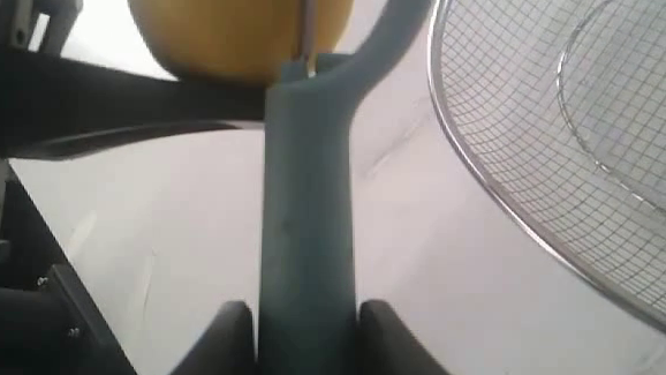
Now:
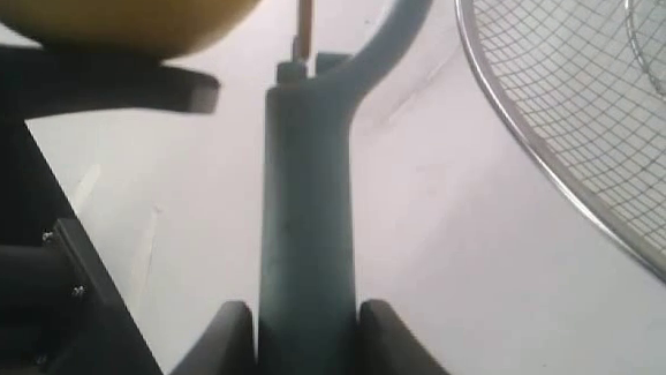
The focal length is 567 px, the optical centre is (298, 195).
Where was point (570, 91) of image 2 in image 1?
[518, 148]
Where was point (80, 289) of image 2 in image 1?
[75, 330]
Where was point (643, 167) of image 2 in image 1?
[575, 206]
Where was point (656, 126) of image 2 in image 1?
[583, 176]
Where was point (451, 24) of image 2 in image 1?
[424, 95]
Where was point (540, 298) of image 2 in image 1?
[502, 315]
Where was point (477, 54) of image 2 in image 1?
[448, 116]
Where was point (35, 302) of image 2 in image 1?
[32, 342]
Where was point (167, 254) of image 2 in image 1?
[163, 294]
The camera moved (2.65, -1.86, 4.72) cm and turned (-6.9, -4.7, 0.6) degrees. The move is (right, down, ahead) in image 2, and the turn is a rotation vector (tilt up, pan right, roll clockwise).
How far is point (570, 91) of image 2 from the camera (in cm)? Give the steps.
Match in image 1: (518, 148)
Lens distortion: small
Corrected for the turn = (518, 148) rotated by (6.9, 4.7, -0.6) degrees = (577, 72)
Shift in y = 72 - 91 = -19 px
Pixels from centre = 72 - 195 = -123 px
Depth = (focal length × move down - pixels from centre × move ahead) / shift = (567 × (-1.86) - (-123) × 4.72) / (-19) = (-1054.62 - (-580.56)) / (-19) = -474.06 / (-19) = 25.0 cm
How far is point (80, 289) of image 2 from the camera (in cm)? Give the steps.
Match in image 1: (75, 330)
Lens distortion: small
Corrected for the turn = (75, 330) rotated by (6.9, 4.7, -0.6) degrees = (132, 259)
Shift in x = 132 - 80 = 52 px
Pixels from centre = 132 - 298 = -166 px
Depth = (focal length × move right - pixels from centre × move ahead) / shift = (567 × 2.65 - (-166) × 4.72) / 52 = (1502.55 - (-783.52)) / 52 = 2286.07 / 52 = 44.0 cm
